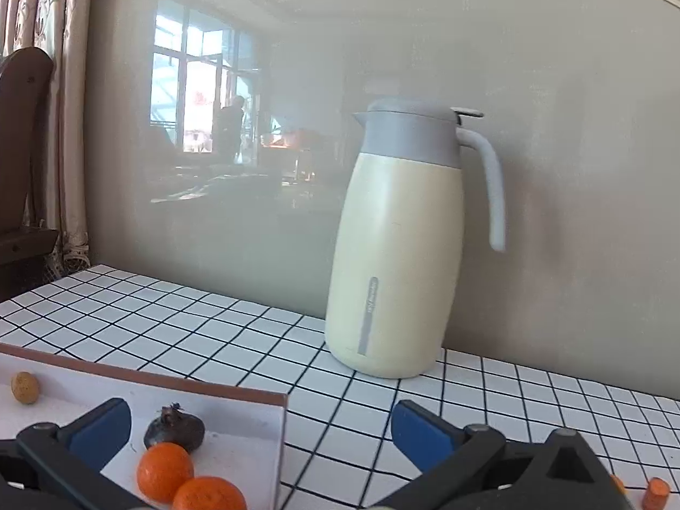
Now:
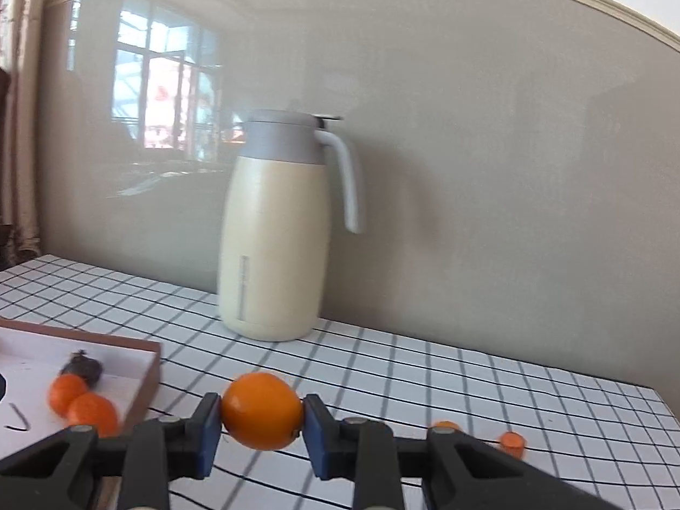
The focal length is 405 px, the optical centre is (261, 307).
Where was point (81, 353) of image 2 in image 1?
[175, 407]
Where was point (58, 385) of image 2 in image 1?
[153, 460]
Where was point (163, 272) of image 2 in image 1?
[242, 289]
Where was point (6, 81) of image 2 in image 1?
[50, 66]
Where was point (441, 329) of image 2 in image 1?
[558, 357]
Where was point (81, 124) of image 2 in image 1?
[140, 115]
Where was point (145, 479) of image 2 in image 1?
on the gripper
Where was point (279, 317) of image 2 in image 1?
[407, 351]
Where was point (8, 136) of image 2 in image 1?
[52, 129]
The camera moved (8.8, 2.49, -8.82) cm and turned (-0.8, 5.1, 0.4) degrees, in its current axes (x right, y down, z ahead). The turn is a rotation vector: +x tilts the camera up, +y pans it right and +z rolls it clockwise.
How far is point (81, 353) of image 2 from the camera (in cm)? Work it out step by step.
In image 1: (175, 407)
Lens distortion: too large to triangulate
Depth by eye ≈ 36.4 cm
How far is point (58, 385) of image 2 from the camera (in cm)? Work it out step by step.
In image 1: (153, 460)
Lens distortion: too large to triangulate
Depth by eye ≈ 31.2 cm
